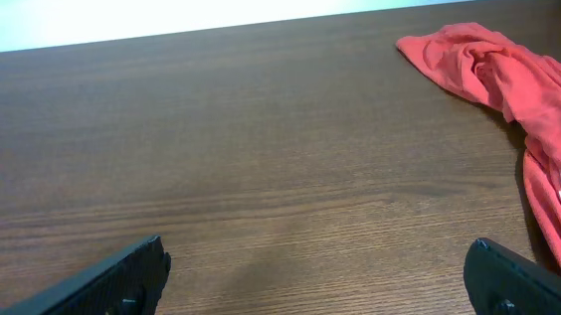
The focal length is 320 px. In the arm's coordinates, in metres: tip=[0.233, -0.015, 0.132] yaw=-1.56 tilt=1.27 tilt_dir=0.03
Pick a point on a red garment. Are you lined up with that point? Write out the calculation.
Red garment: at (484, 68)
Going straight down, the gripper lands: below the image
Error right in the image ≈ 0.187 m
Error up in the image ≈ 0.288 m
Image right, in the arm's axes = (cos(yaw), sin(yaw)) = (cos(-1.56), sin(-1.56)) = (0.011, -1.000)
Image up, in the arm's axes = (-sin(yaw), cos(yaw)) = (1.000, 0.011)
Move = error right × image right + error up × image up = 0.187 × (0.011, -1.000) + 0.288 × (1.000, 0.011) = (0.290, -0.184) m
New position = tip + move = (0.233, -0.015) + (0.290, -0.184) = (0.523, -0.199) m
Length of the move = √(0.290² + (-0.184)²) = 0.343 m
Lined up (within 0.02 m)? 0.343 ≥ 0.02, so no
